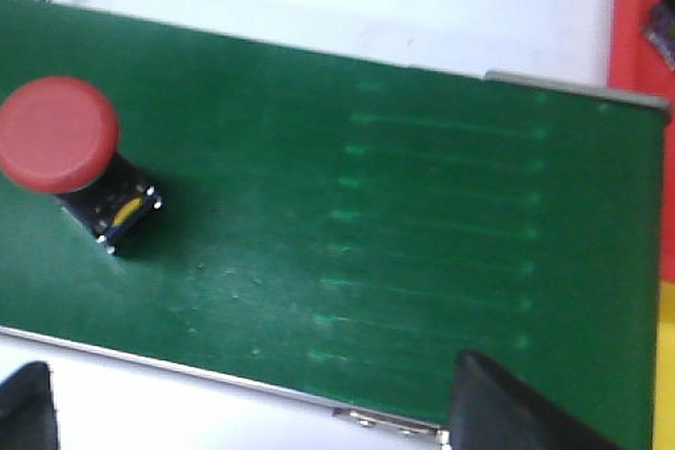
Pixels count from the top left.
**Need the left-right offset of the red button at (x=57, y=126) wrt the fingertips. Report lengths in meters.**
0.062 m to the left

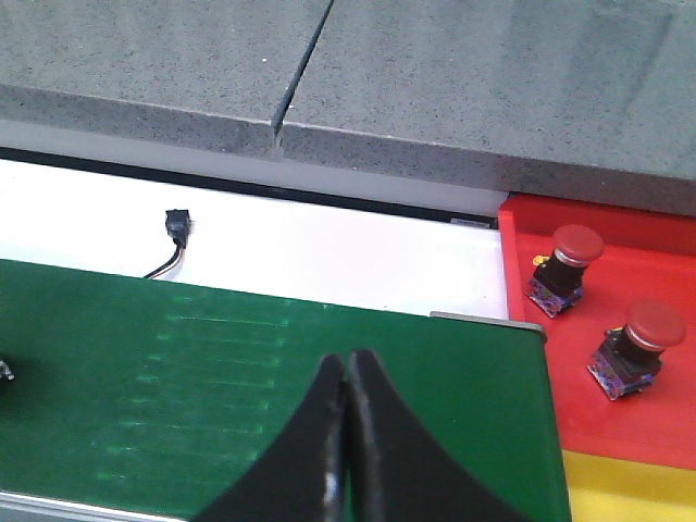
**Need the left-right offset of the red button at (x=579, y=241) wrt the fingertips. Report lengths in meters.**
0.174 m to the right

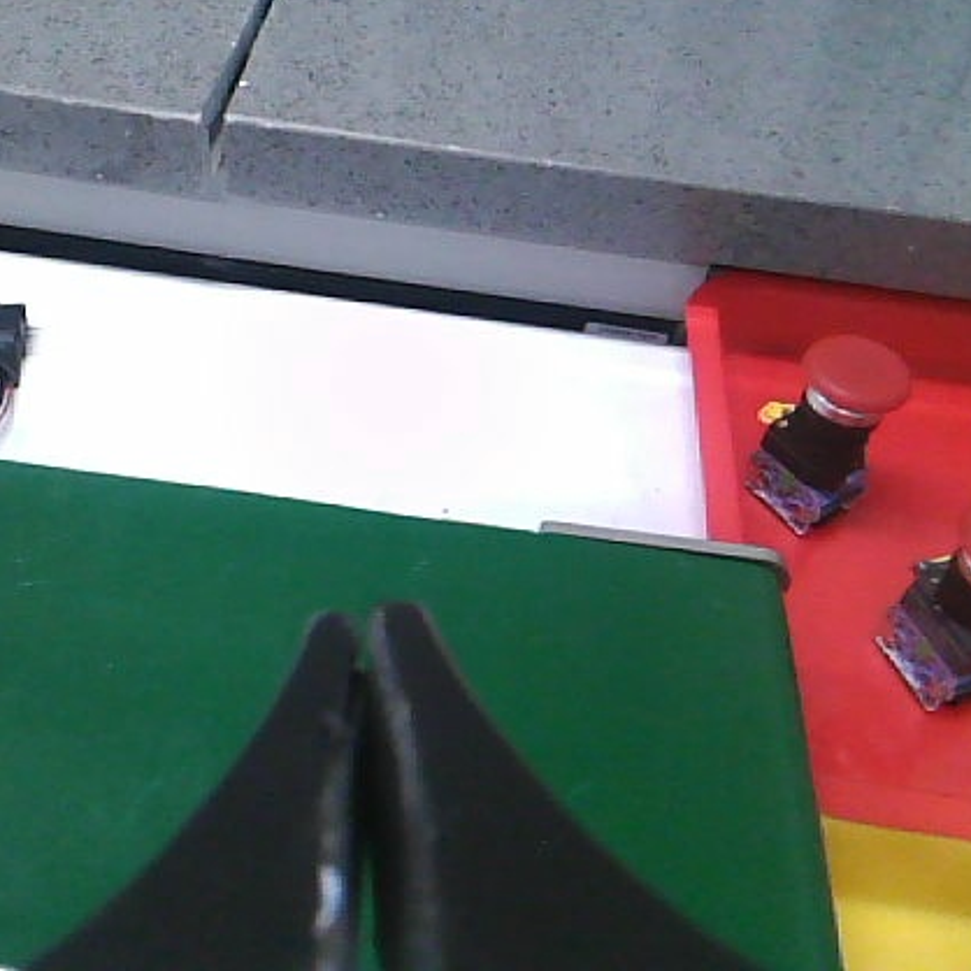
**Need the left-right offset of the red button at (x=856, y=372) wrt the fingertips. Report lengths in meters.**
0.172 m to the right

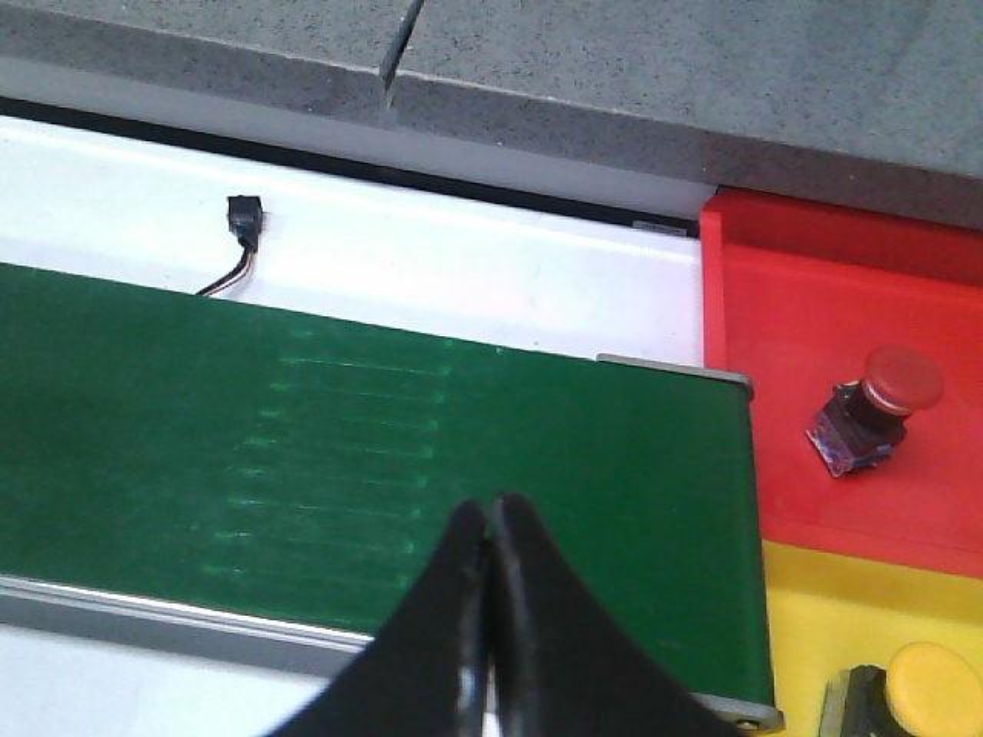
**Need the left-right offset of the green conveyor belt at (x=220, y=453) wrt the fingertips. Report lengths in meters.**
0.120 m to the left

